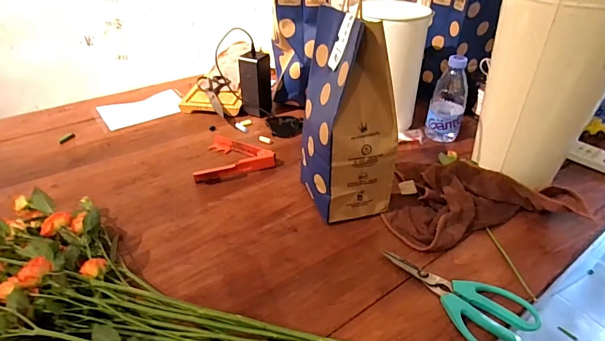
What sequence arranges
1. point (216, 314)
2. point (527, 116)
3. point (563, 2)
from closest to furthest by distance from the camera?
point (216, 314) < point (563, 2) < point (527, 116)

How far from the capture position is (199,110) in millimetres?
816

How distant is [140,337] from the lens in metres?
0.365

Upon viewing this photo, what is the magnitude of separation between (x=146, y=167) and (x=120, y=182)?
5.1 centimetres

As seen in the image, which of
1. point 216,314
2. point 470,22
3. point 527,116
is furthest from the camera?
point 470,22

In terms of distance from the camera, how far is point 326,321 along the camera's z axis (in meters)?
0.415

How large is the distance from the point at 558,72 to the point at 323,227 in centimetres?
37.9

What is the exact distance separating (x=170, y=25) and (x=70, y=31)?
0.321m

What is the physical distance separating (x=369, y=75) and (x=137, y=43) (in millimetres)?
1159

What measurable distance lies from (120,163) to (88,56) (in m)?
0.820

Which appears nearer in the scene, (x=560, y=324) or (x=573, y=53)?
(x=573, y=53)

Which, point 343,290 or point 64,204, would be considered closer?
point 343,290

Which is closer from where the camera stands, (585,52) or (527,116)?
(585,52)

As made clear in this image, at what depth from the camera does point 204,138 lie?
73.6 cm

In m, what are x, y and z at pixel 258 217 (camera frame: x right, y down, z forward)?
(-0.066, 0.070, 0.557)

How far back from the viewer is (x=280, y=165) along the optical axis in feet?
2.190

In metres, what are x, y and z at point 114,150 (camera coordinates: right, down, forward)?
(-0.346, -0.037, 0.688)

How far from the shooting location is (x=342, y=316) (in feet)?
1.383

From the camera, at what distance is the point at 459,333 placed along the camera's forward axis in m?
0.405

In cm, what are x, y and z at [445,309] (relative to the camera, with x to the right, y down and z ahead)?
(16.4, 15.9, 42.6)

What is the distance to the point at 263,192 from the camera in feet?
1.984

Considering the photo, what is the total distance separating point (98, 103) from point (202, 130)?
266 mm

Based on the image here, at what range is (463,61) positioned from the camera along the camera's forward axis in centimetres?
66.6
